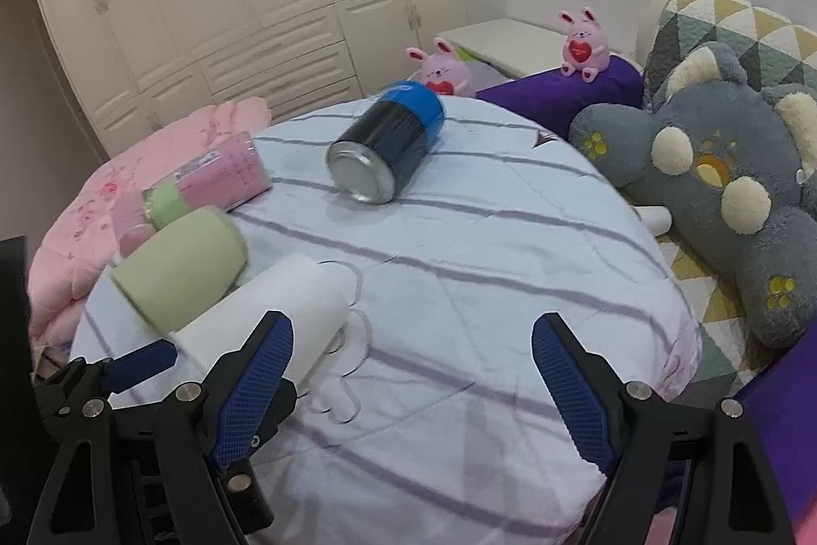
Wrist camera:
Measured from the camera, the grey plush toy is nineteen inches away.
